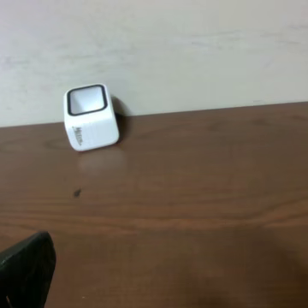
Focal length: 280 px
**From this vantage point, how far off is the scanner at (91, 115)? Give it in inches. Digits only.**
19.0

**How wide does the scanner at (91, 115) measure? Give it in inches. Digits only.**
3.4

